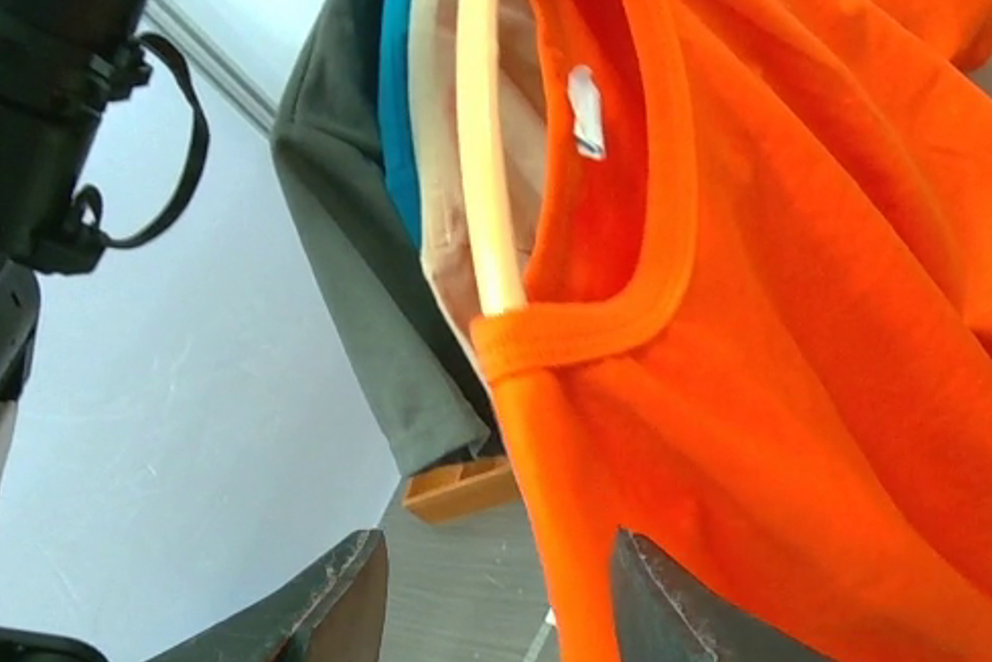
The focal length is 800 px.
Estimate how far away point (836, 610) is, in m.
0.214
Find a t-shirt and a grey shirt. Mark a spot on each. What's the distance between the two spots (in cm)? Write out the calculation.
T-shirt: pixel (828, 350), depth ~ 26.8 cm
Grey shirt: pixel (431, 407), depth ~ 34.3 cm
Difference across the image ~ 14.2 cm
Depth difference = 34.3 - 26.8 = 7.5 cm
Distance = sqrt(difference across the image**2 + depth difference**2) = sqrt(14.2**2 + 7.5**2) = 16.1 cm
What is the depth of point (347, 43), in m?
0.342
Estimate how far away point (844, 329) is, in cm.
26.8
